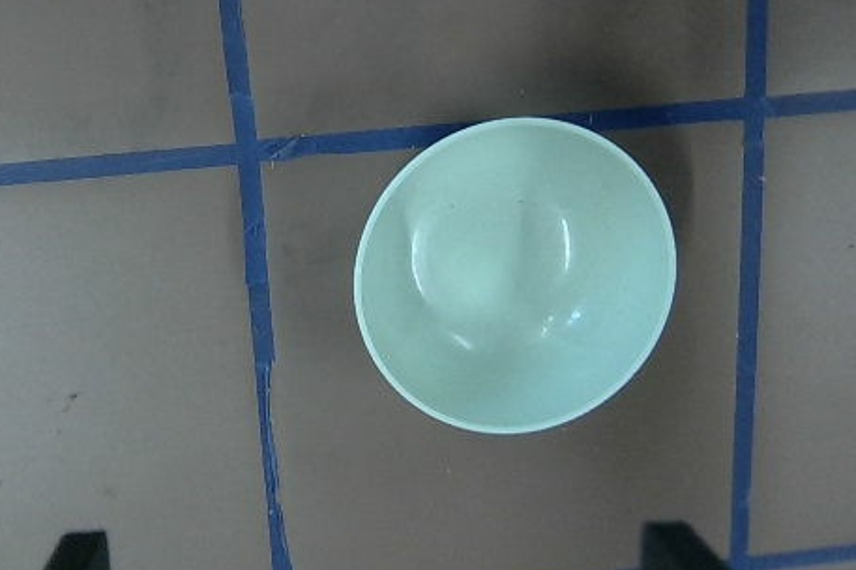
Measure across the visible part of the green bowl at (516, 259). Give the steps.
Actual size ~ 13.5 cm
Opposite edges: (354, 275), (675, 275)
Apparent size = 675 - 354 = 321 px
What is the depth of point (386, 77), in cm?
39.9
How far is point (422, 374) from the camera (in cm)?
39.1
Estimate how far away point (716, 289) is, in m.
0.43
